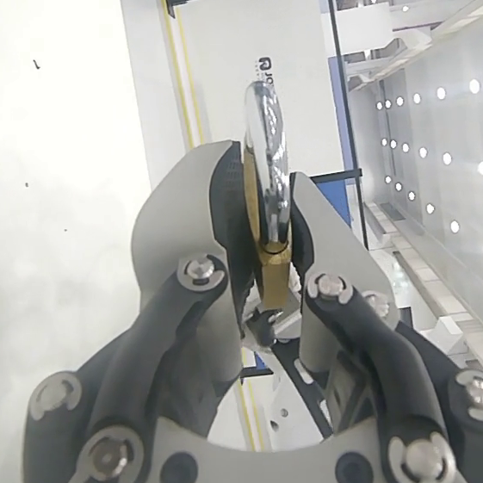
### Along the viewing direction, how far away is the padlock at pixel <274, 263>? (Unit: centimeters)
Around 11.2 cm.

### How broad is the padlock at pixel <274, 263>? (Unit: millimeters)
I'd put it at 12 mm.

